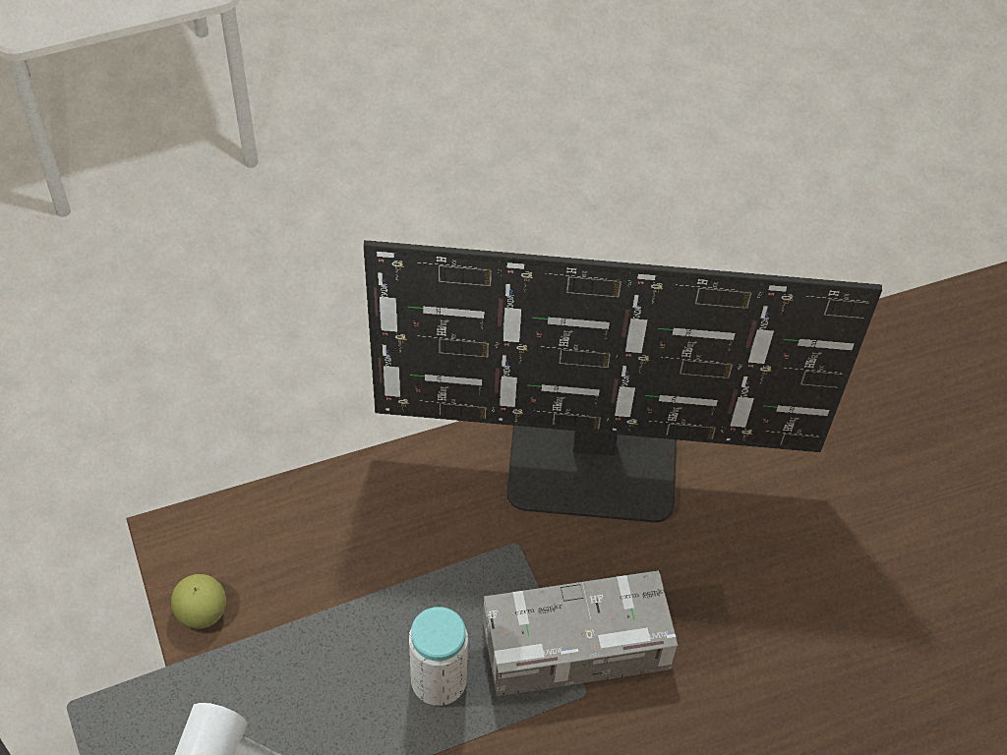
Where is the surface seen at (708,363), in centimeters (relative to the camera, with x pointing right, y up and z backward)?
(24.5, 1.7, -195.9)

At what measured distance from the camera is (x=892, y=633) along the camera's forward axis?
2.063 m

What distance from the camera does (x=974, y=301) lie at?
2.349m

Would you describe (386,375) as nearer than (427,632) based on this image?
No

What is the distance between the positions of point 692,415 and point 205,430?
1.183 metres

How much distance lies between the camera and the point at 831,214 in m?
3.263

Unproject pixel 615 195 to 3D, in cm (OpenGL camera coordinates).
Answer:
(22.3, 36.5, -327.5)

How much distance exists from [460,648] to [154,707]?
0.395 m

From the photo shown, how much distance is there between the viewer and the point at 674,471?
2170 mm

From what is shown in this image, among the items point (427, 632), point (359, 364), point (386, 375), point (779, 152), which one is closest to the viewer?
point (427, 632)

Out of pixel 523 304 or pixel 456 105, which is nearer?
pixel 523 304

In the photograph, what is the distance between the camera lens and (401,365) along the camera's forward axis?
6.629 feet

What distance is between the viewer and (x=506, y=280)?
1.855 metres

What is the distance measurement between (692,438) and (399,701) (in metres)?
0.500

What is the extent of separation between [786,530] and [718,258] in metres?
1.145

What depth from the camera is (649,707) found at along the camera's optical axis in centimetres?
200.0

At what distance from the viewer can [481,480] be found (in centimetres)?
216.5
